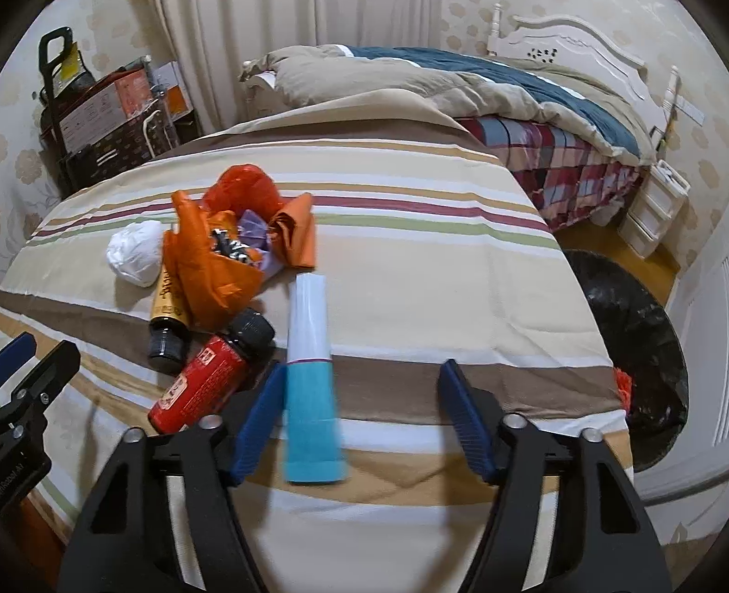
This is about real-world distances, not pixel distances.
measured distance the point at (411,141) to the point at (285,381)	265 millimeters
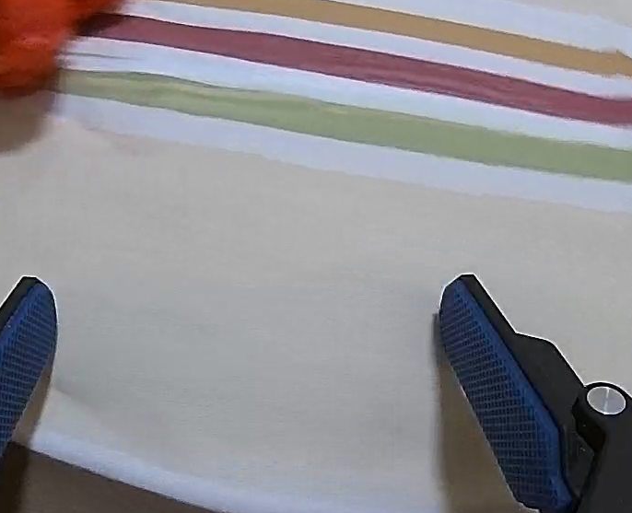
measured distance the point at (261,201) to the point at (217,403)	49 millimeters
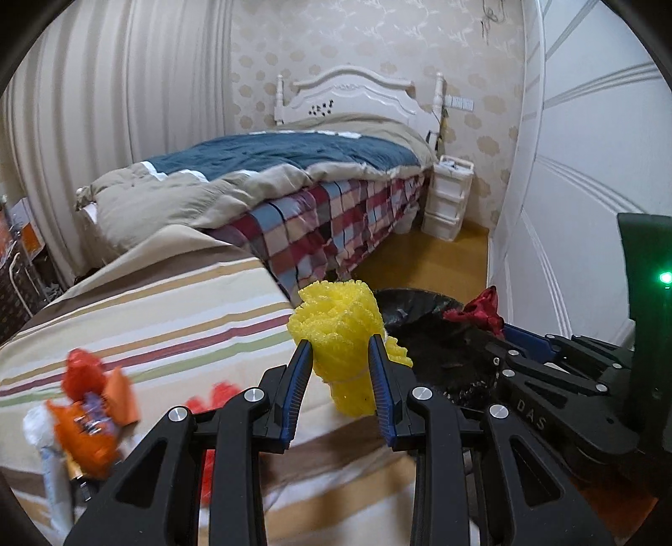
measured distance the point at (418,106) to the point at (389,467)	2136 millimeters
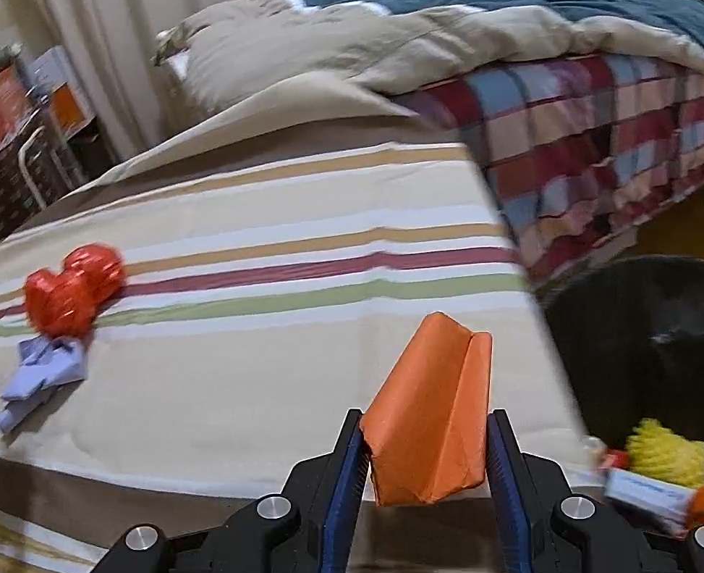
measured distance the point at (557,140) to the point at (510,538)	567 millimeters
